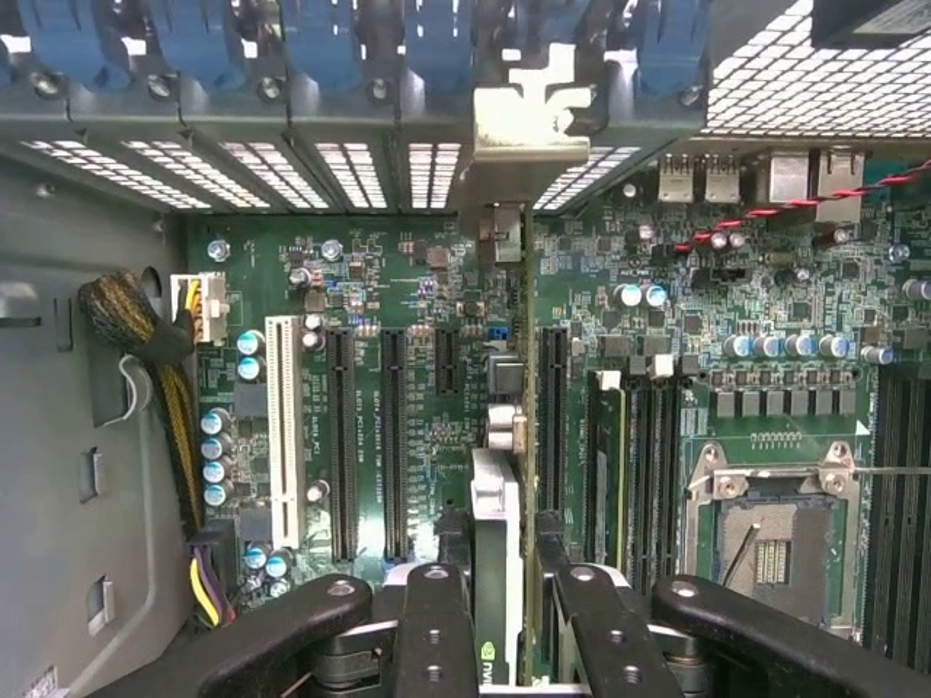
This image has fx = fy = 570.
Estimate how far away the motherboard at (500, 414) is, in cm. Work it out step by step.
Physical size ≈ 28.6 cm
Endpoints: (203, 413), (906, 417)
Size in the image = sqrt((906 - 203)^2 + (417 - 413)^2) = 703 px
Depth = focal length * physical size / size in the image = 570 * 28.6 / 703 = 23.2 cm
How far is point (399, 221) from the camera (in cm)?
22.1
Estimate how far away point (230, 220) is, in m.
0.216
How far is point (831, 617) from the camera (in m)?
0.245
